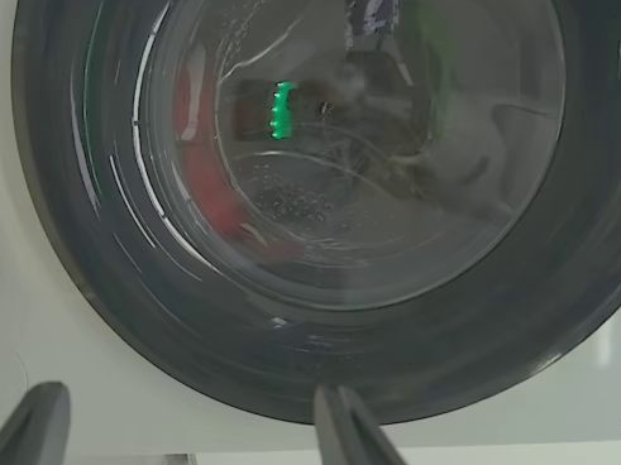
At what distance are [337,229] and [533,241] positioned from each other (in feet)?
0.484

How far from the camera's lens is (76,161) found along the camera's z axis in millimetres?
452

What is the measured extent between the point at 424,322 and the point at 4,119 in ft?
1.196

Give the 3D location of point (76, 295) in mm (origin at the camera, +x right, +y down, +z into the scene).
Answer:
(-201, 52, 510)

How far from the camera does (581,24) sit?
17.69 inches

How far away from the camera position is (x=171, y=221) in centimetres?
51.6

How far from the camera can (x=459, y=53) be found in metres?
0.500

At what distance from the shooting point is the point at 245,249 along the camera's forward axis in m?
0.539

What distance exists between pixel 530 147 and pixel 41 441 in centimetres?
46.0

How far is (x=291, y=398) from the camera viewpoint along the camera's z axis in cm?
49.9

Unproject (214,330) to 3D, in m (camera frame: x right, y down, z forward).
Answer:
(-0.078, 0.080, 0.496)

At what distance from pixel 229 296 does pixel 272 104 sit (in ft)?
0.519

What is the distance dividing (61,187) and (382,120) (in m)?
0.253

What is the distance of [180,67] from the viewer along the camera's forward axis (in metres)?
0.509

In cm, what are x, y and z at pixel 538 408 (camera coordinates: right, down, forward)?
(19.2, 15.2, 54.7)

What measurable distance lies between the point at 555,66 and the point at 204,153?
26.0cm

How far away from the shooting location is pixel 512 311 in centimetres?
48.8

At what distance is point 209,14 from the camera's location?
19.82 inches
